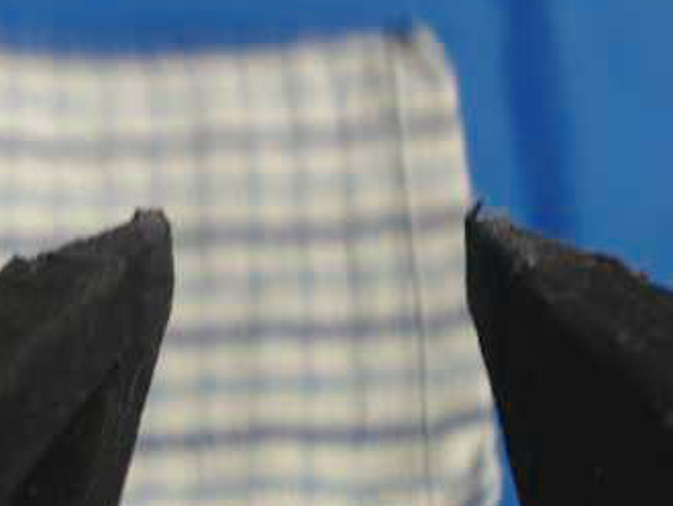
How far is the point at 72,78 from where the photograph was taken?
1.173ft

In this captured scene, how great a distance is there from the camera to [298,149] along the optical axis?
1.148 ft

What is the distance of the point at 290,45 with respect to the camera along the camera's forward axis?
1.200 ft

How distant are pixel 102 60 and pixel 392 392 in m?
0.125

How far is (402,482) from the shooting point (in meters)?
0.315

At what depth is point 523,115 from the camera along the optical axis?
0.364 metres

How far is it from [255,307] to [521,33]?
11.4 centimetres

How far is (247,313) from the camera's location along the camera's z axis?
332 millimetres

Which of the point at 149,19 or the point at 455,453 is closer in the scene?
the point at 455,453

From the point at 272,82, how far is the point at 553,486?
0.245m

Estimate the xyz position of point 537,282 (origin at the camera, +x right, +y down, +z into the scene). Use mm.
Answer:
(19, 3, 125)

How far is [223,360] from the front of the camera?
32.7 centimetres

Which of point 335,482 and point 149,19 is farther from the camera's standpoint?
point 149,19

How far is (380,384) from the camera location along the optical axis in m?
0.325

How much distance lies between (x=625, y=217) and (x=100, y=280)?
253 millimetres

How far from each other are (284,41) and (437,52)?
1.82 inches

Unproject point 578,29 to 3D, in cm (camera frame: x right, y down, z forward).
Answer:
(7.0, -6.4, 37.5)

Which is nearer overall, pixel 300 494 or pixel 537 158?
pixel 300 494

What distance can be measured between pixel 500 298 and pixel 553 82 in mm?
238

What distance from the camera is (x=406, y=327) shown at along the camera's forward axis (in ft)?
1.085

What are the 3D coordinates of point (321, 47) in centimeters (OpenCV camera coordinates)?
(-0.4, -5.7, 36.2)
